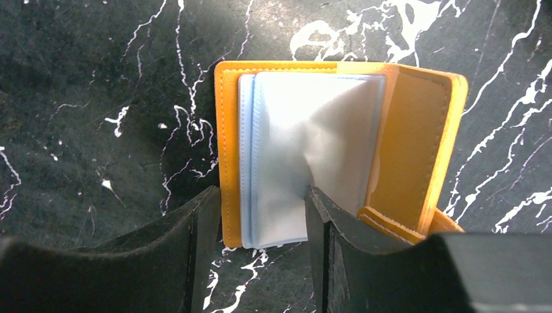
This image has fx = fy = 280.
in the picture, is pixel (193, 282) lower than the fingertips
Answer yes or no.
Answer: Yes.
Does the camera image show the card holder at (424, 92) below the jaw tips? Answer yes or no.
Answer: No.
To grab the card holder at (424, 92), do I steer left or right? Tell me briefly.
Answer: From what I can see, right.
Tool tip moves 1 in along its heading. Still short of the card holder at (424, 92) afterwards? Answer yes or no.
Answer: no
